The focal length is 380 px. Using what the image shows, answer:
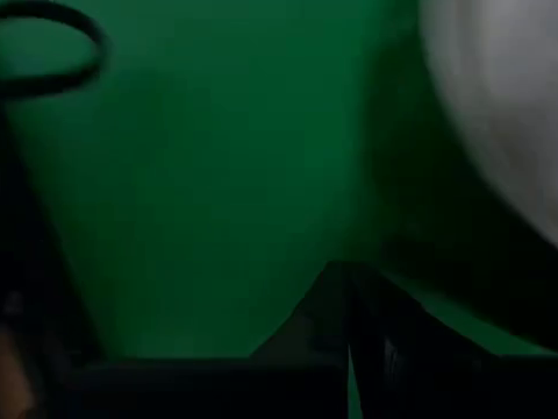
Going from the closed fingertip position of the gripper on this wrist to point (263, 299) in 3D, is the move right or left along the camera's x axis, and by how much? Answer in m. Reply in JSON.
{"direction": "left", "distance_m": 0.025}

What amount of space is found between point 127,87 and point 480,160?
0.159 m

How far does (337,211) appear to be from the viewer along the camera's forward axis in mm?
156

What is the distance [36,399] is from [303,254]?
0.114 metres

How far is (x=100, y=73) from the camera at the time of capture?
181 millimetres

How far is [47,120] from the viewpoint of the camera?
7.17 inches

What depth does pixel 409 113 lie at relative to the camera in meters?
0.156

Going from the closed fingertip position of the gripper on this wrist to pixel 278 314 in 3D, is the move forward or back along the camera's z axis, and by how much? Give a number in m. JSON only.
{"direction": "forward", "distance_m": 0.046}

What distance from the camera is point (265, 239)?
0.522ft

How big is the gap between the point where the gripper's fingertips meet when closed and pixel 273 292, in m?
0.054

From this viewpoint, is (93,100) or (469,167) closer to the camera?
(469,167)

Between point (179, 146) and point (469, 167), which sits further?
point (179, 146)

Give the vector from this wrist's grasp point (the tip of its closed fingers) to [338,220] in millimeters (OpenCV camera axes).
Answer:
(7, -16, 47)

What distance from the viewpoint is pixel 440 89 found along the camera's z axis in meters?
0.155

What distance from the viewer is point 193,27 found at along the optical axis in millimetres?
177

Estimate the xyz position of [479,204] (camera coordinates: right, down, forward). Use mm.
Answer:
(82, -2, 147)

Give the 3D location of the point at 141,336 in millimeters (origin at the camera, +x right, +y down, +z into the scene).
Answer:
(-58, 54, 162)

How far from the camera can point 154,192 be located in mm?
170

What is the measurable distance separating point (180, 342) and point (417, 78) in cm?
15.0

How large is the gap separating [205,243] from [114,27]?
112 mm

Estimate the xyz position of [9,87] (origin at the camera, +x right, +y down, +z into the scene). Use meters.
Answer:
(-0.125, -0.056, 0.184)

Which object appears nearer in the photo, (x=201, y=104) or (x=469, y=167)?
(x=469, y=167)

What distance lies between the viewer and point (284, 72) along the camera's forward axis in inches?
6.57

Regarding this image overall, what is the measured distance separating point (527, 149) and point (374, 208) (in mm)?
66

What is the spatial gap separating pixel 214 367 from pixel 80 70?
0.188 m
